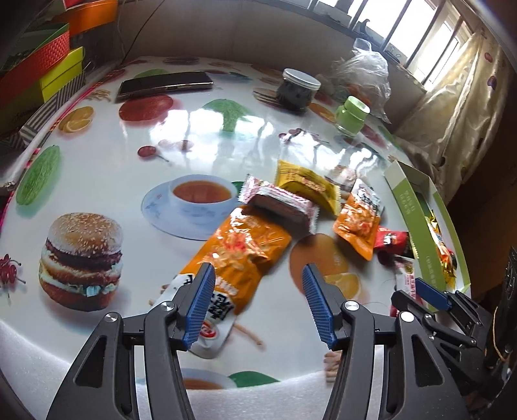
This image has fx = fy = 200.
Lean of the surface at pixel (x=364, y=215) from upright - 87 degrees
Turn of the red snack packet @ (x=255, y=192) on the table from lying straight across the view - 17 degrees
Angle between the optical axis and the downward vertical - 37 degrees
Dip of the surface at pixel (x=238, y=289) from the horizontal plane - 17 degrees
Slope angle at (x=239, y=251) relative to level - 5 degrees
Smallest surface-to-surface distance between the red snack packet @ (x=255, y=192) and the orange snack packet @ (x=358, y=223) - 2 cm
